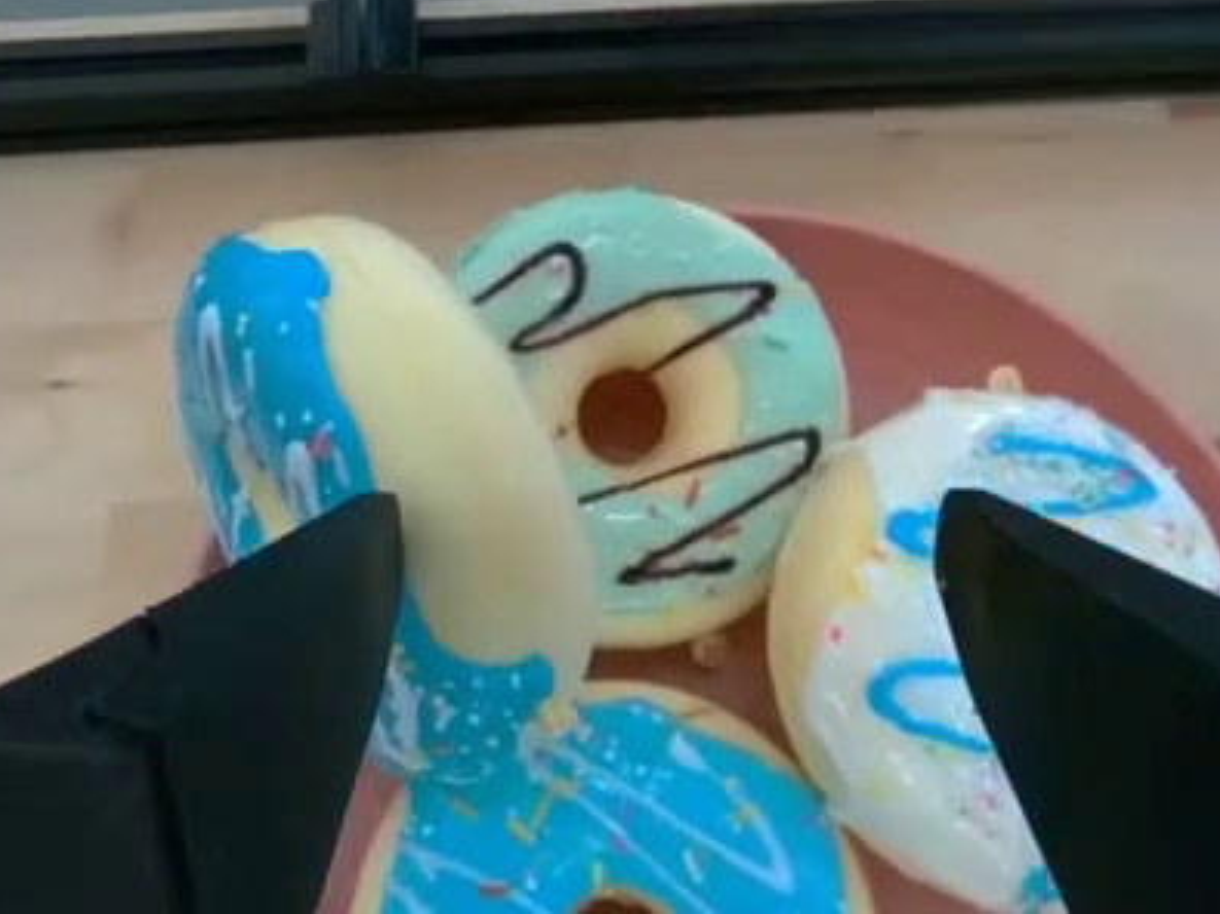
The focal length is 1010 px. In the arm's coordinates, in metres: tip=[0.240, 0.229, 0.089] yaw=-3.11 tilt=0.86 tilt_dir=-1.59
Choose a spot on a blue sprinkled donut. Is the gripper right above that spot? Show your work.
Blue sprinkled donut: at (594, 822)
Spot straight below the gripper: (625, 675)
Error right in the image ≈ -0.005 m
Error up in the image ≈ -0.023 m
Image right, in the arm's axes = (cos(yaw), sin(yaw)) = (cos(-3.11), sin(-3.11)) = (-1.000, -0.032)
Image up, in the arm's axes = (-sin(yaw), cos(yaw)) = (0.032, -1.000)
Move = error right × image right + error up × image up = -0.005 × (-1.000, -0.032) + (-0.023) × (0.032, -1.000) = (0.004, 0.023) m
Goal = tip + move = (0.240, 0.229) + (0.004, 0.023) = (0.244, 0.252) m
Length of the move = √(0.004² + 0.023²) = 0.023 m
Lined up (within 0.02 m)? 0.023 ≥ 0.02, so no
